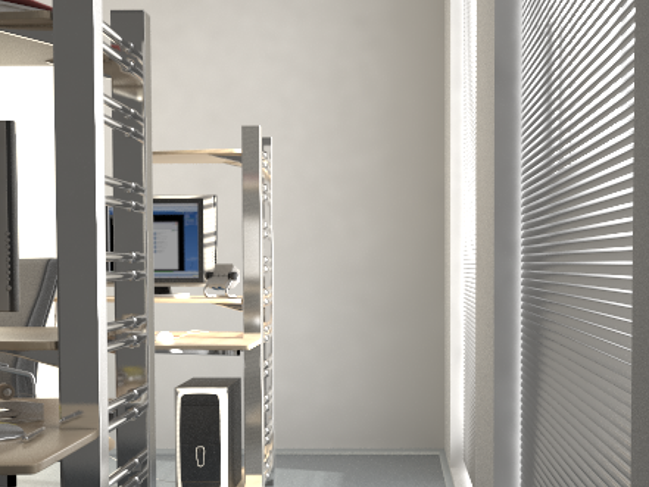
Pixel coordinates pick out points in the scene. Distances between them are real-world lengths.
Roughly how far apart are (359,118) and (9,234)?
453 cm

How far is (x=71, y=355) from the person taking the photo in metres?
2.35

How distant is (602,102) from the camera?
6.64 ft

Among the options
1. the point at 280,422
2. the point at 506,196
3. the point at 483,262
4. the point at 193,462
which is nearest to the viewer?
the point at 506,196

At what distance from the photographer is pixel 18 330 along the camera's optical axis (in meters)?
2.74

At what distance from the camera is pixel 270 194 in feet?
18.4

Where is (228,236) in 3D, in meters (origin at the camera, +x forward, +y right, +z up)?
(7.03, -0.51, 0.04)

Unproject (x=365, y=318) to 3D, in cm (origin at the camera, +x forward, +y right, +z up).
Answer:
(698, 22, -40)

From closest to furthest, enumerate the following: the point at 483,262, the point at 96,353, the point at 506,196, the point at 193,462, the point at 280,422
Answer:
the point at 96,353, the point at 506,196, the point at 483,262, the point at 193,462, the point at 280,422

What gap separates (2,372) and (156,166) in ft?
10.0

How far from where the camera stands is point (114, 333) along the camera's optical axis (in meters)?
2.82

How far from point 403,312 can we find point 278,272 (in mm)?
703

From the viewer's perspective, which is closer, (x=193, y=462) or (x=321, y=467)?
(x=193, y=462)

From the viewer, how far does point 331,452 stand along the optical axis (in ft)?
22.8

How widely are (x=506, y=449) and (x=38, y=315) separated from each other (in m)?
1.56

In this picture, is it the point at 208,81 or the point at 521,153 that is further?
the point at 208,81

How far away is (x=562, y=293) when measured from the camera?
2.53 meters

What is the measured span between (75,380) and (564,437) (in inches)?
36.1

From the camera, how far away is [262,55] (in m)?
7.04

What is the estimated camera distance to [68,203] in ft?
7.72

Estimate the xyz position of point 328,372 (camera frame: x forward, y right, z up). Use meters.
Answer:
(6.99, 0.02, -0.70)

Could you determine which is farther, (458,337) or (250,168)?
(458,337)

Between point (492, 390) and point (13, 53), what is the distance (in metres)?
1.49
